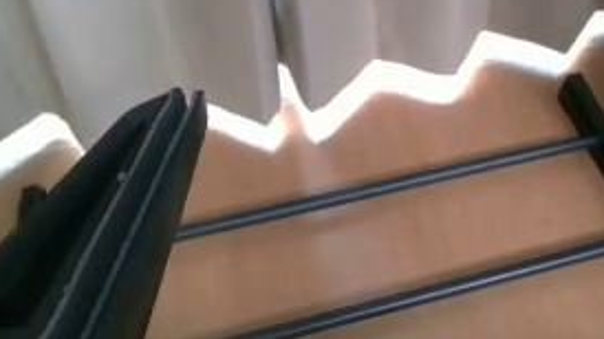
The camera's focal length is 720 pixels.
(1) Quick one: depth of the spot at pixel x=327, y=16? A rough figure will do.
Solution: 94 centimeters or so.
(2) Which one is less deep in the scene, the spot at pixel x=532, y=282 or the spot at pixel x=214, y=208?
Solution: The spot at pixel x=532, y=282.
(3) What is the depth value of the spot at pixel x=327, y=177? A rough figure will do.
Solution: About 101 centimeters from the camera.
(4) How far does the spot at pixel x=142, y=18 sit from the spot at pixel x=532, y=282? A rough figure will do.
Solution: It comes to 58 centimeters.
